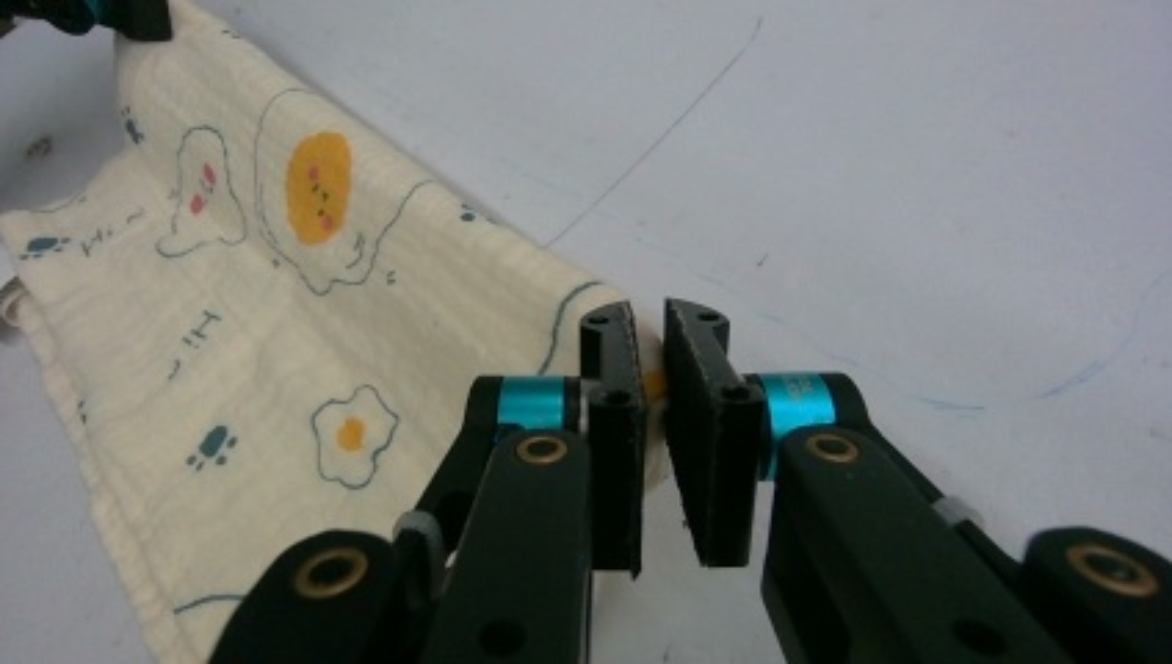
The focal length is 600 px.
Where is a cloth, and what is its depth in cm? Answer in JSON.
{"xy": [269, 308], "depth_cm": 20.8}
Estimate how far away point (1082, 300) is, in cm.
13.6
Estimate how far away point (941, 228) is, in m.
0.154
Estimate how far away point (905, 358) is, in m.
0.141
